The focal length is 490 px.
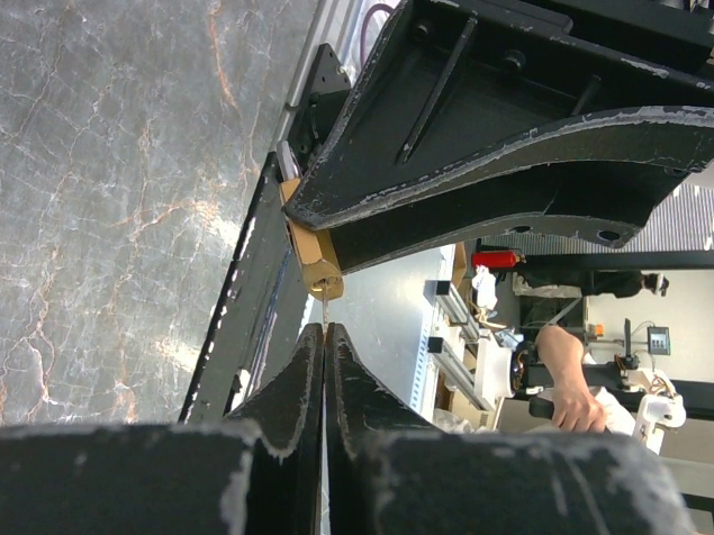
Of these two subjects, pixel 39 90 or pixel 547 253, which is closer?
pixel 39 90

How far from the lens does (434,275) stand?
911mm

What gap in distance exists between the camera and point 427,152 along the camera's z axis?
14.8 cm

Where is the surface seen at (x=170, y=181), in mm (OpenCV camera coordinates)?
(-143, -66, 364)

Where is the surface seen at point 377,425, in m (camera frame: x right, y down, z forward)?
(0.003, 0.024, 0.074)

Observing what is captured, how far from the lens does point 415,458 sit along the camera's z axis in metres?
0.03

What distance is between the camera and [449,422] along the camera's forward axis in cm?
108.1

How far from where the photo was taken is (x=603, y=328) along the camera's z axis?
434.1 cm

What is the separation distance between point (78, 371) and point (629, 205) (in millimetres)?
308

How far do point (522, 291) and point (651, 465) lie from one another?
15.839 ft

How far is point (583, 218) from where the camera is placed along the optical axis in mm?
179

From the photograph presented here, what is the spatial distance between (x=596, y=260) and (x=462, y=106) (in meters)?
4.33

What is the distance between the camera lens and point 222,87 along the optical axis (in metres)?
0.42

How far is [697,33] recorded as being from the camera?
0.447 ft

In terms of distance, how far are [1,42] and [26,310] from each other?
0.15 m

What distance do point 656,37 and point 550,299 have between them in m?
4.87

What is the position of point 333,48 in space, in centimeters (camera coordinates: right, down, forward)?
(-2.9, -26.1, 57.9)

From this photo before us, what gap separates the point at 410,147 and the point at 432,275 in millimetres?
767

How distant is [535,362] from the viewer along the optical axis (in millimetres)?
1084

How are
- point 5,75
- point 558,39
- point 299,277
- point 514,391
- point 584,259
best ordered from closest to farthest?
point 558,39
point 5,75
point 299,277
point 514,391
point 584,259

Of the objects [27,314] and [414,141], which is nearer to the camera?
[414,141]

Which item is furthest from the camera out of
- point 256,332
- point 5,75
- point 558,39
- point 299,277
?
point 299,277

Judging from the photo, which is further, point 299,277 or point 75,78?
point 299,277
